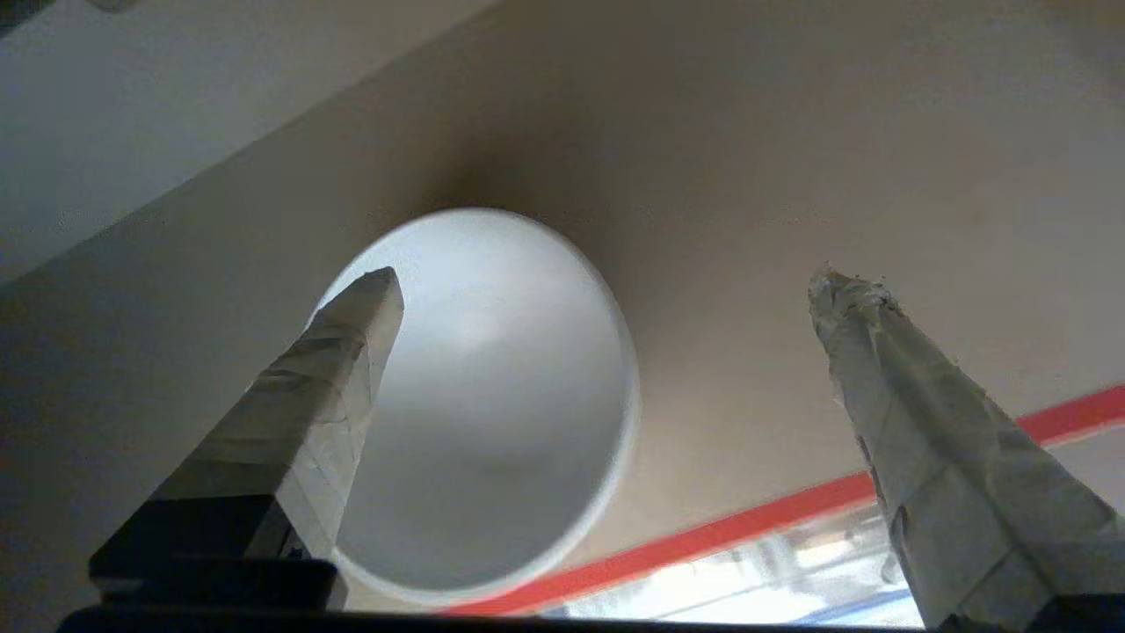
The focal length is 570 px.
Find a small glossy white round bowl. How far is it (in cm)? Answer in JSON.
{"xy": [510, 394], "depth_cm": 20.7}
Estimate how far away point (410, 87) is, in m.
0.29
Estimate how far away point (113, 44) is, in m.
0.25
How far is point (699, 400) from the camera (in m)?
0.21
